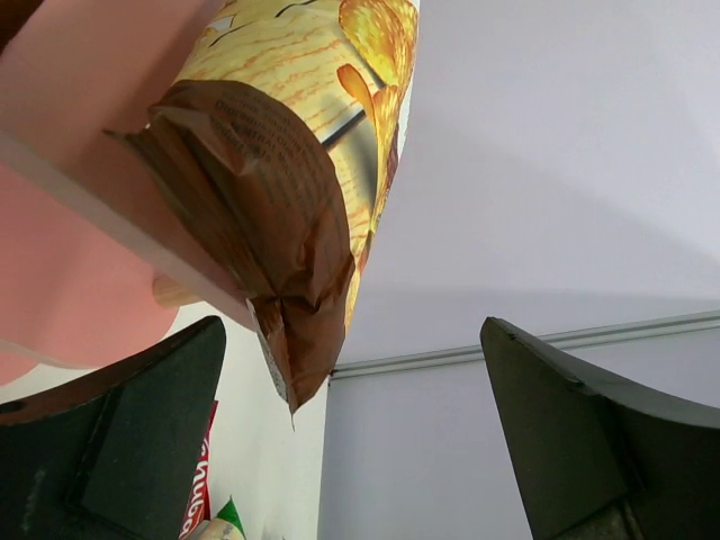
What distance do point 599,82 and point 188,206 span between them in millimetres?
461

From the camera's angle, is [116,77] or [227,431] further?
[227,431]

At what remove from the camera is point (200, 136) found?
97mm

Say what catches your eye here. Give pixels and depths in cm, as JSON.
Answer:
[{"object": "top board", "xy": [68, 135], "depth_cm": 14.8}]

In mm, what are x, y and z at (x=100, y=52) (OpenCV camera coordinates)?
(-100, -85, 166)

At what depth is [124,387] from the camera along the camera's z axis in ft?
0.28

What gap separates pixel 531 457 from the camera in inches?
4.33

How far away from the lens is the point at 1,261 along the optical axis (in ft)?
0.89

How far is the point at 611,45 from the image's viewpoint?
0.40 meters

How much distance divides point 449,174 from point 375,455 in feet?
2.28

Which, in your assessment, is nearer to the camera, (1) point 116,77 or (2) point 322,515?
(1) point 116,77

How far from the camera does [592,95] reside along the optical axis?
44.6 centimetres

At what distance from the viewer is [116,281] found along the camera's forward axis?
1.133 feet

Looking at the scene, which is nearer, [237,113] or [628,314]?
[237,113]

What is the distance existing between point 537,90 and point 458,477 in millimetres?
752

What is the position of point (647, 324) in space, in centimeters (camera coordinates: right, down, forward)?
(57.4, 10.1, 87.3)

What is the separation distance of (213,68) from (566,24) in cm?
39.1

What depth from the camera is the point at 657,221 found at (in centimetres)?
61.8
